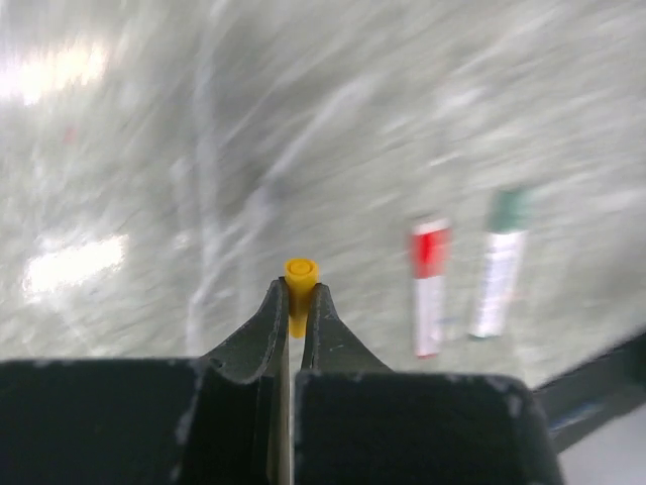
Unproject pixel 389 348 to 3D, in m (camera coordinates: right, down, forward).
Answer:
(0.050, 0.076, 0.291)

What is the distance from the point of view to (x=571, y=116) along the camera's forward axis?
0.924 ft

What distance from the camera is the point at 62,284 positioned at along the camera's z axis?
0.631 ft

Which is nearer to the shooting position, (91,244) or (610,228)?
(91,244)

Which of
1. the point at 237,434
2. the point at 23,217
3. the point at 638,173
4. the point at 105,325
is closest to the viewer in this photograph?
the point at 237,434

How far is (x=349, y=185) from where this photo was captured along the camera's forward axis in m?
0.233

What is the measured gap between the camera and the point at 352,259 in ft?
0.826

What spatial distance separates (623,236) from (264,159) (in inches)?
13.37

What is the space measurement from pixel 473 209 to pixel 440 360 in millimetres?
125

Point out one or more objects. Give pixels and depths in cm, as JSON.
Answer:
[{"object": "red cap", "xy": [430, 253], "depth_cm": 26.5}, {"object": "dark green cap", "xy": [510, 211], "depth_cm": 29.0}, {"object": "orange-yellow cap", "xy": [301, 273], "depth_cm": 13.9}]

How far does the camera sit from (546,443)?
31 mm

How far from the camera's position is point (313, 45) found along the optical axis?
19.8 cm

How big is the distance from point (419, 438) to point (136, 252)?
199 millimetres

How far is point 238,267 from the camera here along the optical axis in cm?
22.4

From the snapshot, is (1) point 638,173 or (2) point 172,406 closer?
(2) point 172,406

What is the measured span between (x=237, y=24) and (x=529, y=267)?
0.278 meters

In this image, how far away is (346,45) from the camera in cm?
20.5

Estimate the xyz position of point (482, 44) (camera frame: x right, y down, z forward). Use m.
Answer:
(0.097, -0.120, 0.235)
